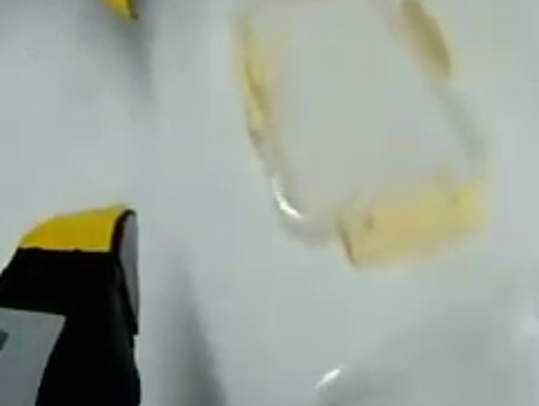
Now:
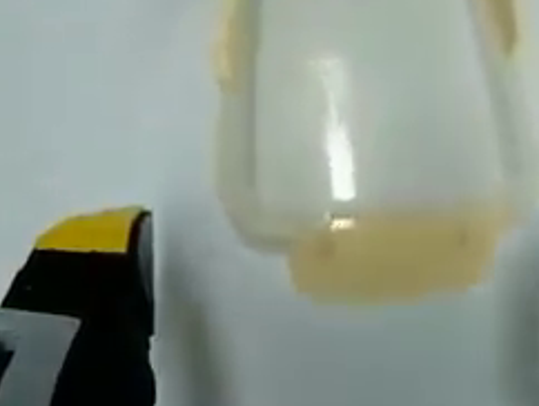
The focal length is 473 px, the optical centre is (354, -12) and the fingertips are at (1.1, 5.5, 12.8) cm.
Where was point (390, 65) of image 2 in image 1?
[367, 102]
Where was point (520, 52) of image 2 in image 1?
[457, 78]
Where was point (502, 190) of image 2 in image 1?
[469, 166]
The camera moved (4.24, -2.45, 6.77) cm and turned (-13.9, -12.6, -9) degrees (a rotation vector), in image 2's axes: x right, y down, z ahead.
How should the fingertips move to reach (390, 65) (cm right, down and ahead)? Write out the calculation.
In image 1: (367, 102)
Lens distortion: small
With the camera's turn undone = (367, 102) rotated by (13.9, 12.6, 9) degrees = (462, -5)
Shift in x = 462 - 390 = 72 px
Pixels from centre = 462 - 354 = 108 px
Depth = (focal length × move right - pixels from centre × move ahead) / shift = (473 × 4.24 - 108 × 6.77) / 72 = (2005.52 - 731.16) / 72 = 1274.36 / 72 = 17.7 cm
Right of the camera = (x - centre x) × depth / focal length = (390 - 354) × 17.7 / 473 = 1.3 cm
Down from the camera = (y - centre y) × depth / focal length = (65 - (-12)) × 17.7 / 473 = 2.9 cm
From the fingertips = (right, down, depth) - fingertips = (1.3, 2.9, 17.7) - (1.1, 5.5, 12.8) = (0.2, -2.6, 4.9) cm
Between the fingers? no
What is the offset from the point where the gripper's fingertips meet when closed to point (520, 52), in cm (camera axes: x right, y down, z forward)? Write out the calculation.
In image 1: (457, 78)
Lens distortion: small
With the camera's turn undone = (457, 78) rotated by (13.9, 12.6, 9) degrees = (562, -11)
Shift in y = -11 - 52 = -63 px
Pixels from centre = -11 - (-12) = 1 px
Depth = (focal length × move down - pixels from centre × move ahead) / shift = (473 × (-2.45) - 1 × 6.77) / (-63) = (-1158.85 - 6.77) / (-63) = -1165.62 / (-63) = 18.5 cm
Right of the camera ≈ 6.8 cm
Down from the camera ≈ 2.6 cm
From the fingertips = (right, down, depth) - fingertips = (6.8, 2.6, 18.5) - (1.1, 5.5, 12.8) = (5.7, -2.9, 5.7) cm
Between the fingers? no
